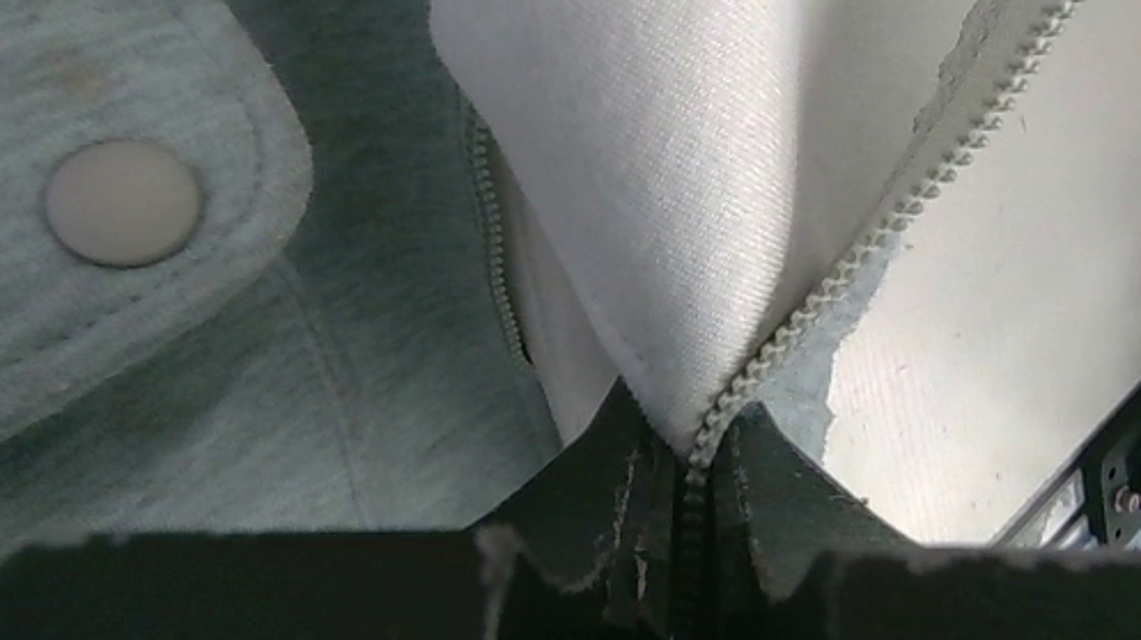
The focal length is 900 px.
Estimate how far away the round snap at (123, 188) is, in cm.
10.7
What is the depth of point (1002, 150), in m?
0.345
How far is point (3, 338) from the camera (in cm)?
9.6
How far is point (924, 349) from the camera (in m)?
0.336
